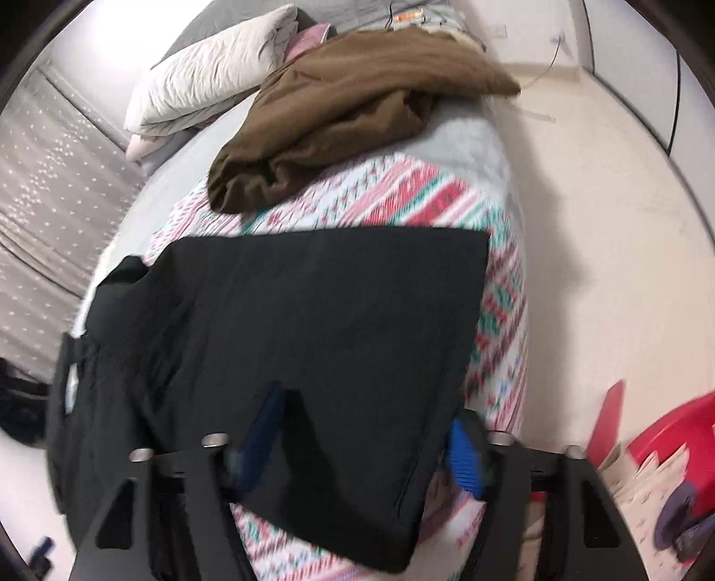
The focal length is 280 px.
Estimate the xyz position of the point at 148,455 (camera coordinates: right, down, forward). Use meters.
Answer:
(-0.065, 0.044, 0.058)

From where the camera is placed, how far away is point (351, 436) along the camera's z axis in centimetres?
10.3

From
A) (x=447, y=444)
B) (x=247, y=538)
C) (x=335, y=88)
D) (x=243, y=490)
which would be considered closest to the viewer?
(x=243, y=490)

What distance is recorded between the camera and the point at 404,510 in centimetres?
8.2

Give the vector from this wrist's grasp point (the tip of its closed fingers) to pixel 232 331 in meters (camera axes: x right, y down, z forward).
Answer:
(-0.078, -0.025, 0.027)

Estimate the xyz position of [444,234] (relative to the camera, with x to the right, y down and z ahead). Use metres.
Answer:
(0.041, -0.037, 0.124)

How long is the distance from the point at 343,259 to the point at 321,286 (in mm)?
18

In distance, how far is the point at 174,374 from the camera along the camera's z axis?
0.536ft

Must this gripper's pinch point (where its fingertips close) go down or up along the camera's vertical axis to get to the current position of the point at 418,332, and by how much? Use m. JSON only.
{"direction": "up", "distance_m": 0.028}

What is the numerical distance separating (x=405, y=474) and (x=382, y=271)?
8.9 cm

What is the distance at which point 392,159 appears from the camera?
0.645 feet

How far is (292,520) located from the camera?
0.312 ft

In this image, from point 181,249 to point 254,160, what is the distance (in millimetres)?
107

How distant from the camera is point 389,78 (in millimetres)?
164

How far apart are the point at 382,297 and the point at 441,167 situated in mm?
121

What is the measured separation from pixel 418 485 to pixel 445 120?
10.00 inches

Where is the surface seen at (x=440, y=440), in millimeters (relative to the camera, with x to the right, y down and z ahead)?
(30, 46, 89)

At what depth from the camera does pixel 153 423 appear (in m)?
0.147

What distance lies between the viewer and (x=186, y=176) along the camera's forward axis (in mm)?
529

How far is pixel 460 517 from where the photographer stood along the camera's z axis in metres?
0.089

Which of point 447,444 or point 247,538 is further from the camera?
point 247,538

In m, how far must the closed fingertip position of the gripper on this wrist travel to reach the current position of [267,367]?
0.049

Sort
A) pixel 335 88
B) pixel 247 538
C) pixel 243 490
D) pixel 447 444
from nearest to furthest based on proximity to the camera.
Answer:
pixel 243 490 < pixel 447 444 < pixel 247 538 < pixel 335 88

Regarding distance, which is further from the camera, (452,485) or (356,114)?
(356,114)

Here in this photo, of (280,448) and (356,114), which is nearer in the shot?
(280,448)

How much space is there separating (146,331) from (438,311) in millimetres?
216

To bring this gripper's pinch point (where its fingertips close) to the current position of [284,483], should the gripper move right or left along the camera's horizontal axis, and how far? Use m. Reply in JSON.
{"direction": "left", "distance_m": 0.034}
